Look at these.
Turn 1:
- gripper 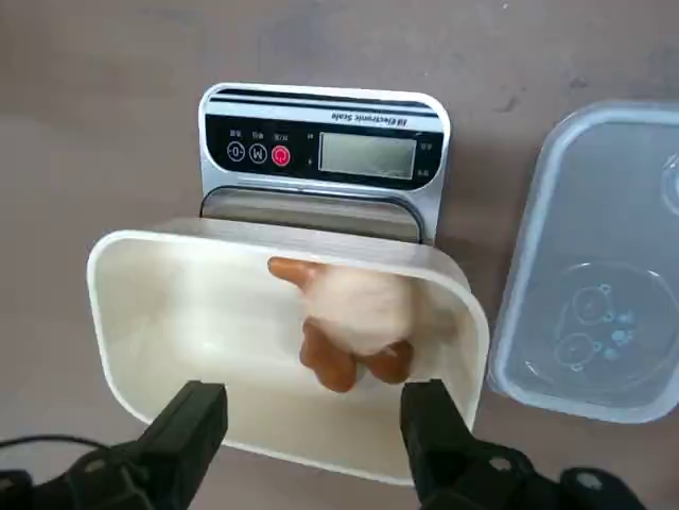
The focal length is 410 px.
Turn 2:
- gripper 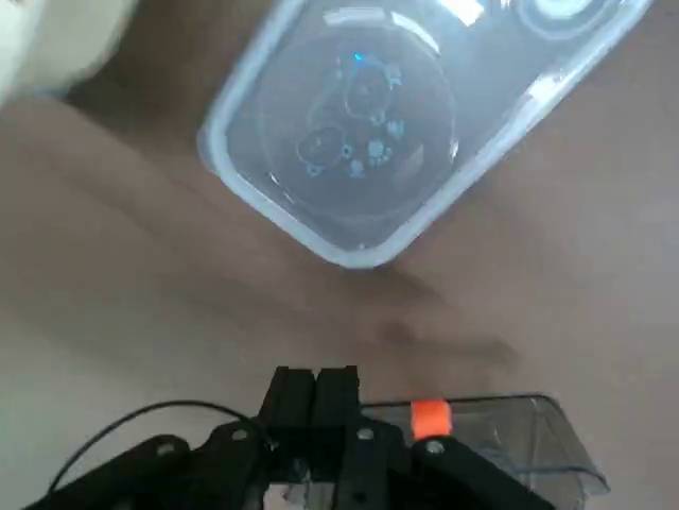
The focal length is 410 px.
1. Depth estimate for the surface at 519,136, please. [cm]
18.9cm
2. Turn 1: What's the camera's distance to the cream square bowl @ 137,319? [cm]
23.7cm
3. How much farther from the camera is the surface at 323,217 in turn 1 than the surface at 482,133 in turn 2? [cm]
5.5cm
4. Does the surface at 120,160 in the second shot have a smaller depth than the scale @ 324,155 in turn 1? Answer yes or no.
Yes
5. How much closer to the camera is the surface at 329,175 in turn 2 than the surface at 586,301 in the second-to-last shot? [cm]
4.6cm
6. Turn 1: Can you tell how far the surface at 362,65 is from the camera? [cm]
23.2cm
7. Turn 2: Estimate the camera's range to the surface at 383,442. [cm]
10.0cm
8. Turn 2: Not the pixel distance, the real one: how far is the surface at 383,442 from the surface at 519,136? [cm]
15.3cm
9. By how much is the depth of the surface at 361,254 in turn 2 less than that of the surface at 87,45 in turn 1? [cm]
4.0cm
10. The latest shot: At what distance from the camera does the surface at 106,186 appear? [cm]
21.2cm
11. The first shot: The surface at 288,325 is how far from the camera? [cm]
25.3cm
